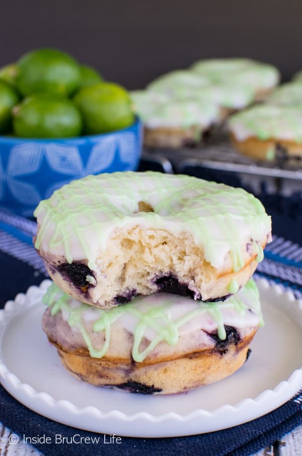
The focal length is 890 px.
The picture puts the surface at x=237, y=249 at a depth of 13 inches.
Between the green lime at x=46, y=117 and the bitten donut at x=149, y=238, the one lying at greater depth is the green lime.
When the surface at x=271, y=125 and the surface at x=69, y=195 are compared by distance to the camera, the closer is the surface at x=69, y=195.
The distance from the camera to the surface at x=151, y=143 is 27 inches.
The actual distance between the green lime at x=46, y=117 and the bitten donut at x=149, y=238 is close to 8 inches.
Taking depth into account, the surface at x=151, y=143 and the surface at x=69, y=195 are 14 inches apart.
